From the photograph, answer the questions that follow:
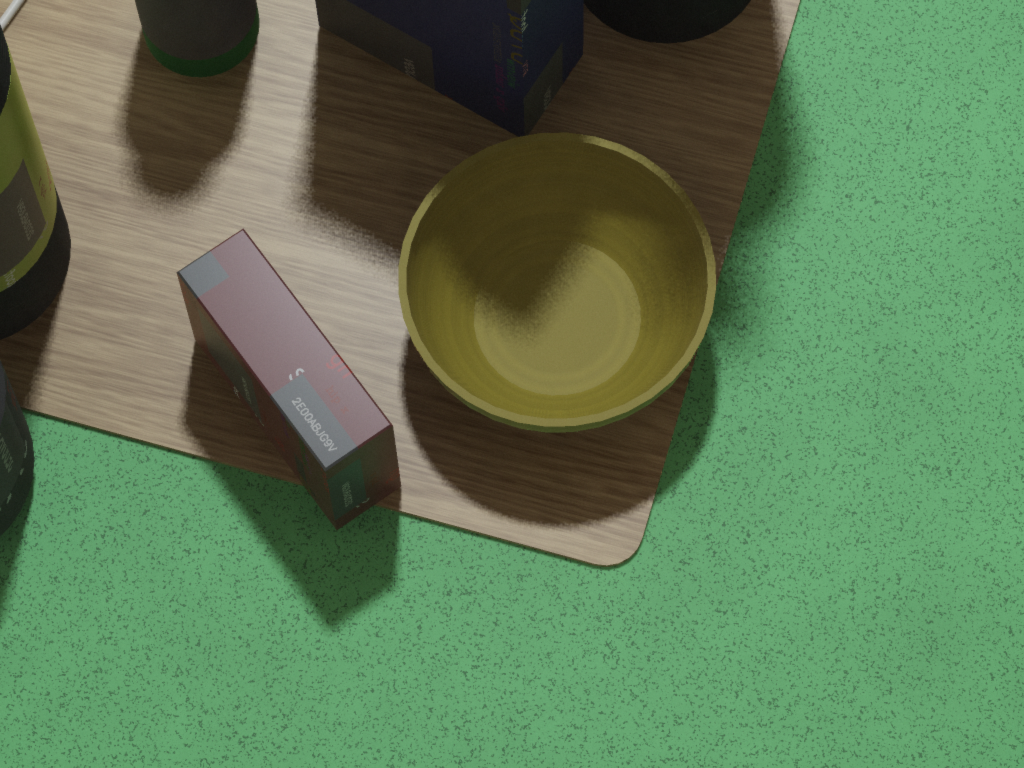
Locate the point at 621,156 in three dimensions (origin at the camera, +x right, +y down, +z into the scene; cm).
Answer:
(4.0, -8.3, 126.8)

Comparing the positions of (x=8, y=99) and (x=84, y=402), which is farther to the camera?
(x=84, y=402)

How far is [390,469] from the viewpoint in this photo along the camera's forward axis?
1243 millimetres

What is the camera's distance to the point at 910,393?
1279 millimetres

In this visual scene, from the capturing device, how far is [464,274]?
128.6 cm

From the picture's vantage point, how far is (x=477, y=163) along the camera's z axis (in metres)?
1.267

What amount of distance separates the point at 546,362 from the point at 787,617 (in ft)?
0.424

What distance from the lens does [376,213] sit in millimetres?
1306

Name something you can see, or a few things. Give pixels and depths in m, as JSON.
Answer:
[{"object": "bowl", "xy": [557, 282], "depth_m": 1.290}]

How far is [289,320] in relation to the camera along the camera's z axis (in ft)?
4.001

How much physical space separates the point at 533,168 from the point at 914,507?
0.186 metres

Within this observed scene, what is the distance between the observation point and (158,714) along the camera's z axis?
124.1 centimetres

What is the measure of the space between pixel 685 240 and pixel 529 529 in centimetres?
12.0

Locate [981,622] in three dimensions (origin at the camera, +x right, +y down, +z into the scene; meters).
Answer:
(0.168, 0.085, 1.248)

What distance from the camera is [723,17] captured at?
1323mm

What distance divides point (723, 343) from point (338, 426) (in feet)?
0.536

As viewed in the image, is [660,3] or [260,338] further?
[660,3]

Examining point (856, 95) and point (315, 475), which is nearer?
point (315, 475)
